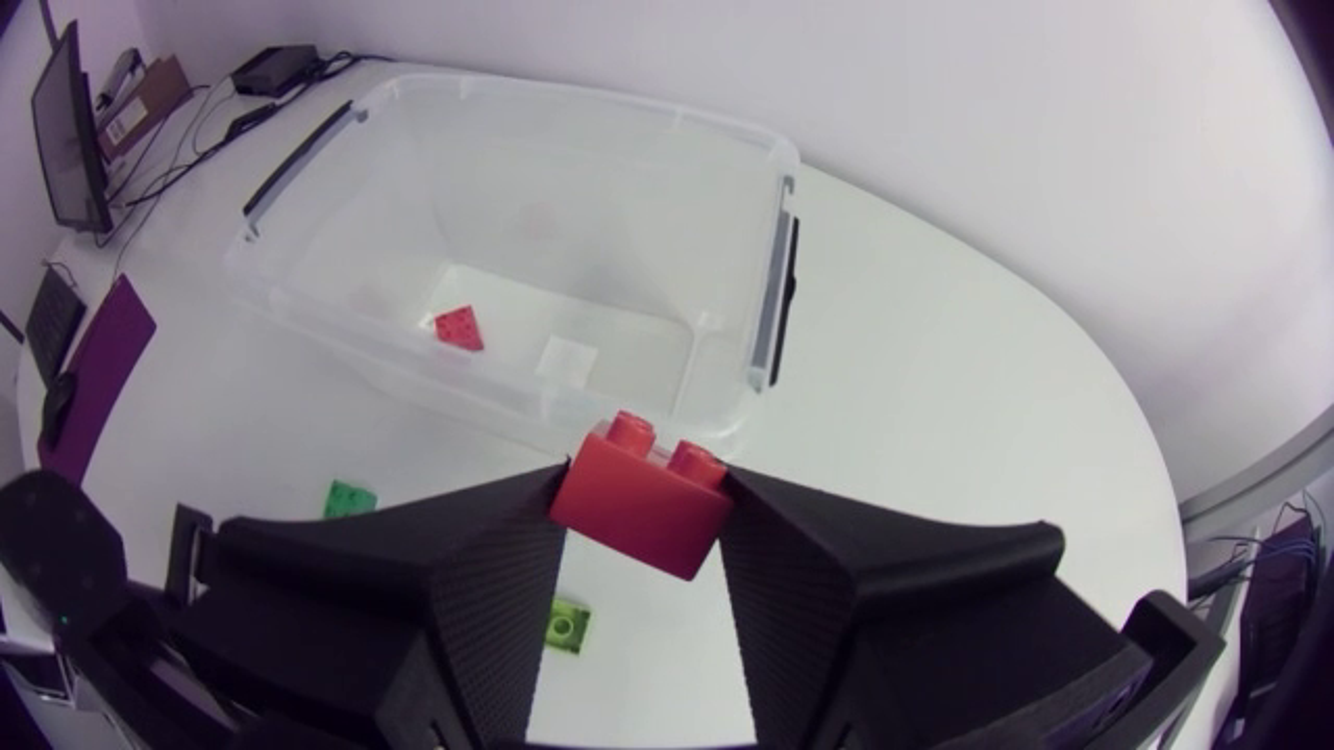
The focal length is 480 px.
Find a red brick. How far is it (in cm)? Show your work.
Location: (632, 486)
Endpoints: (574, 458), (719, 528)
Span in pixels = sqrt((719 - 574)**2 + (528 - 458)**2) = 161 px
True span ~ 3.2 cm
Distance = focal length * true span / span in pixels = 480 * 3.2 / 161 = 9.5 cm
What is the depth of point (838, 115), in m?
0.449
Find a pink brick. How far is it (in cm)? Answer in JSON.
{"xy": [459, 328], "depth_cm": 34.9}
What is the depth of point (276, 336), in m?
0.349
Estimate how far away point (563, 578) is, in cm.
27.9
